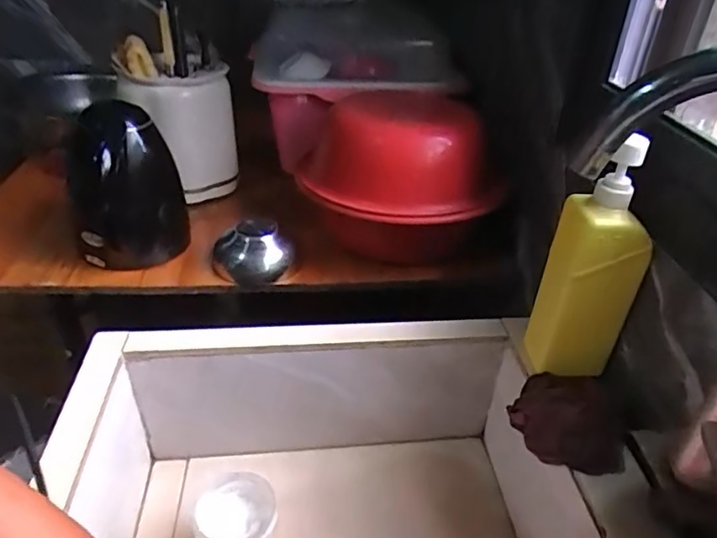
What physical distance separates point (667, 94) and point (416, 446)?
570mm

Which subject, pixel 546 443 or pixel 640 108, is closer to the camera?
pixel 640 108

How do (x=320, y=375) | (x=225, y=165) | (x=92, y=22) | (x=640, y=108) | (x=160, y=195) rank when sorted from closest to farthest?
(x=640, y=108) → (x=320, y=375) → (x=160, y=195) → (x=225, y=165) → (x=92, y=22)

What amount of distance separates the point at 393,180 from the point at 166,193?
334 mm

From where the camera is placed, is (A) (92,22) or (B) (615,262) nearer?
(B) (615,262)

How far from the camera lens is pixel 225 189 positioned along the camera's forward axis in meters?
0.921

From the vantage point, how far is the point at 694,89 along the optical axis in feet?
0.955

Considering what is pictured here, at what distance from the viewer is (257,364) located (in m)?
0.654

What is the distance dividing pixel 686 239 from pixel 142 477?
66.7cm

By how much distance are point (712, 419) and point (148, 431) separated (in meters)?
0.606

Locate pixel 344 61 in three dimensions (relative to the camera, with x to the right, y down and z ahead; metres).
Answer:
(-0.026, -0.398, 1.062)

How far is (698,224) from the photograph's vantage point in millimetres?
476

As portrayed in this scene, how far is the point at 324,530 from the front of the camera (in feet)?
2.308

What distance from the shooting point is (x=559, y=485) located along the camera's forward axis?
647 mm

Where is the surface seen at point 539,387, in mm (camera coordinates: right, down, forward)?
(196, 129, 584)

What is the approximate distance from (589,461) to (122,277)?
0.663m

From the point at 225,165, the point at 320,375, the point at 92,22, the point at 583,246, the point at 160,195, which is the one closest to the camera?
the point at 583,246

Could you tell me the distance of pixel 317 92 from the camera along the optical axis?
865mm

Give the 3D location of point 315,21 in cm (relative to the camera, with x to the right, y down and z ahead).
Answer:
(-7.7, -45.5, 102.2)

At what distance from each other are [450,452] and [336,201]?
36.9 cm

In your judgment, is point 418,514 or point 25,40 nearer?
point 418,514

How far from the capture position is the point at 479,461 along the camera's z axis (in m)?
0.715

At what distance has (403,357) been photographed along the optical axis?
667 millimetres
